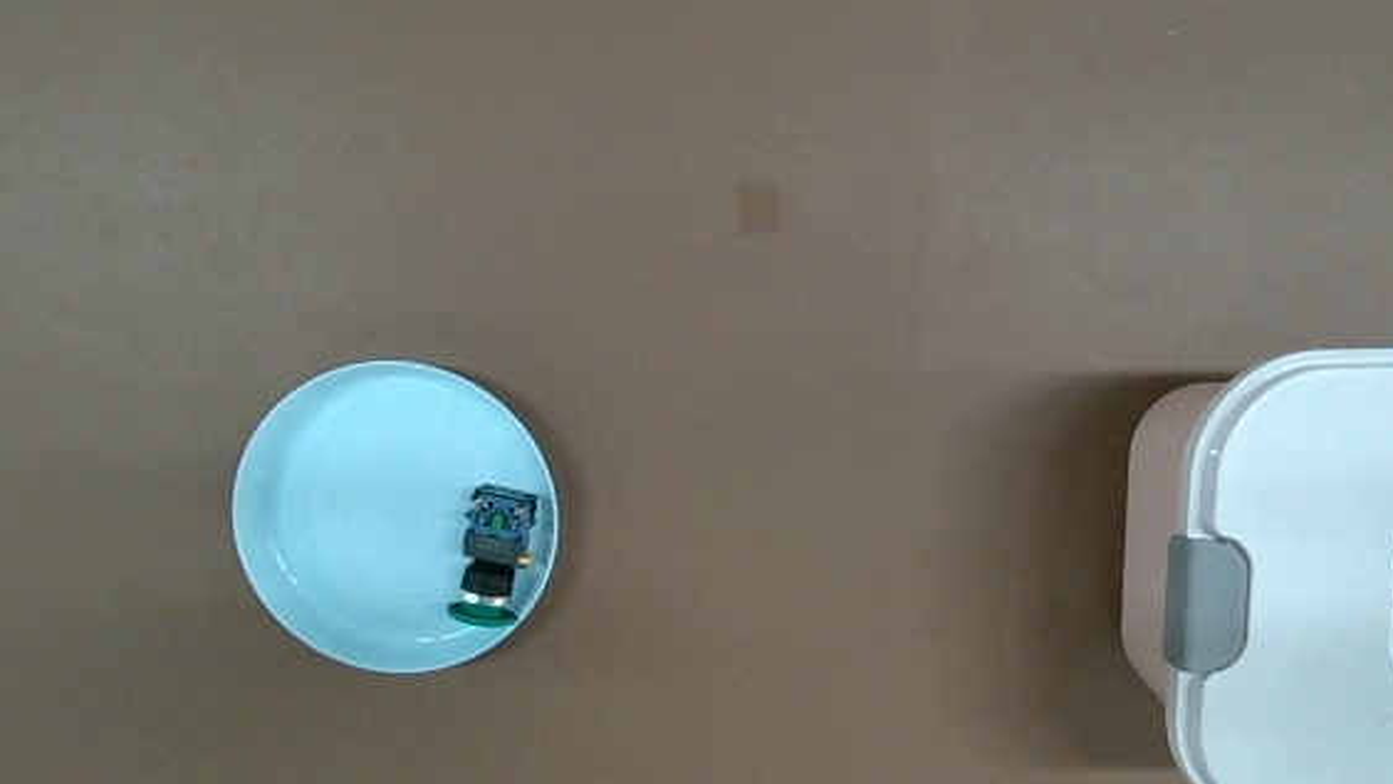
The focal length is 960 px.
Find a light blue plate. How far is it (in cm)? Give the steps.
Position in the image: (360, 473)
Edges: (395, 362), (395, 671)
Size in pixels = 671 - 362 = 309 px
True size ~ 18.3 cm
Depth = focal length * true size / size in pixels = 960 * 18.3 / 309 = 56.9 cm
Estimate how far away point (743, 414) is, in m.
0.573
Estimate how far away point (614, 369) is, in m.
0.565
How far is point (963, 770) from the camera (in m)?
0.613
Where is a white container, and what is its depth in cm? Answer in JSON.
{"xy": [1354, 572], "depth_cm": 44.8}
